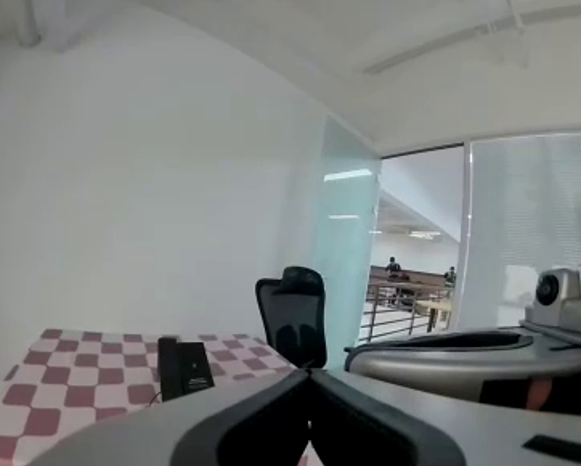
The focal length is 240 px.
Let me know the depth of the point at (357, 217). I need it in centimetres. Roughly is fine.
approx. 227 centimetres
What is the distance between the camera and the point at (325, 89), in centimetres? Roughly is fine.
approx. 229 centimetres
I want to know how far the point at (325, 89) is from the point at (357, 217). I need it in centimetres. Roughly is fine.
approx. 136 centimetres
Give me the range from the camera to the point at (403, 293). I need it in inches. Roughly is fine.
approx. 131 inches
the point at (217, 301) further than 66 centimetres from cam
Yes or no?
yes
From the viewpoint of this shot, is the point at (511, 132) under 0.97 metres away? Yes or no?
no
